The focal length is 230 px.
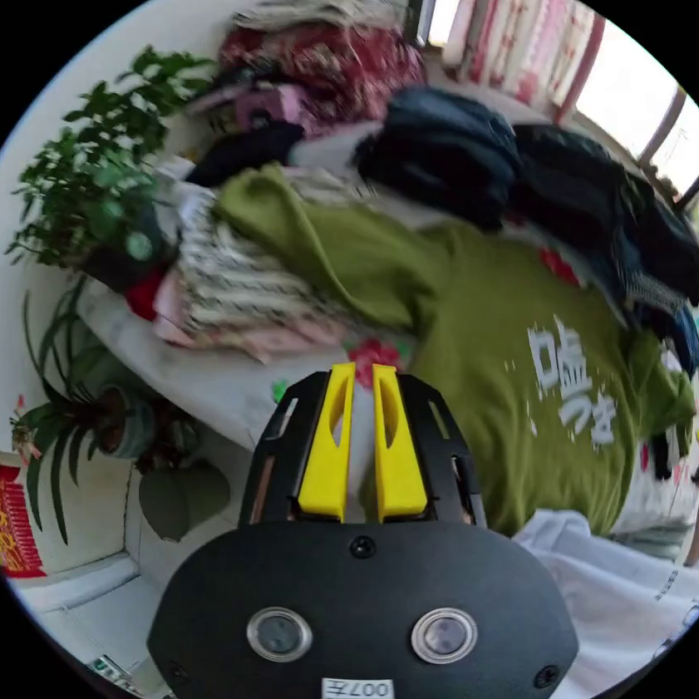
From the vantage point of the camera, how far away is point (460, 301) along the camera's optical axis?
355mm

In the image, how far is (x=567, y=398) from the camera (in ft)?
0.990

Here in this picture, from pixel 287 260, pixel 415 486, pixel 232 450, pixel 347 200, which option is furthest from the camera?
pixel 232 450

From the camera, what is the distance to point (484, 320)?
0.348m

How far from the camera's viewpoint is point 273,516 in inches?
2.13

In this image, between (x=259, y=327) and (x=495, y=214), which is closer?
(x=259, y=327)

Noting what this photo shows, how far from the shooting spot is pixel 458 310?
348 mm

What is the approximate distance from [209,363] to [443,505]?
0.395 meters

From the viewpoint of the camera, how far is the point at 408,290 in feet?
1.146

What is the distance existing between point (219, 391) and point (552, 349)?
1.910ft

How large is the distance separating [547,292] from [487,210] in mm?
250

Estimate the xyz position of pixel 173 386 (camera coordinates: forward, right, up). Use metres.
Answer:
(0.349, -0.315, -0.059)

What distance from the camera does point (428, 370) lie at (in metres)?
0.305

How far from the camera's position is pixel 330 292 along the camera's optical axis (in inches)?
12.95

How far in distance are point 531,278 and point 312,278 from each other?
1.479 feet

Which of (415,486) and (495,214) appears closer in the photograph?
(415,486)

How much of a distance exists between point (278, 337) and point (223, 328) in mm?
89

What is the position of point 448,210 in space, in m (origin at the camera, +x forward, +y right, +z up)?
(0.486, 0.234, 0.343)

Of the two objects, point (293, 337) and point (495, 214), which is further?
point (495, 214)

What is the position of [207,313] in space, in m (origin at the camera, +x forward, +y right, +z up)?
(0.305, -0.206, 0.054)

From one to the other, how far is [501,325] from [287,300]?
34.8cm

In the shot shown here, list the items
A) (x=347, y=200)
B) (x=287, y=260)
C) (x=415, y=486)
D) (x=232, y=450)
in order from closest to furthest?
(x=415, y=486)
(x=287, y=260)
(x=347, y=200)
(x=232, y=450)

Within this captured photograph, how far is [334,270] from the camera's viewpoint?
33.3cm
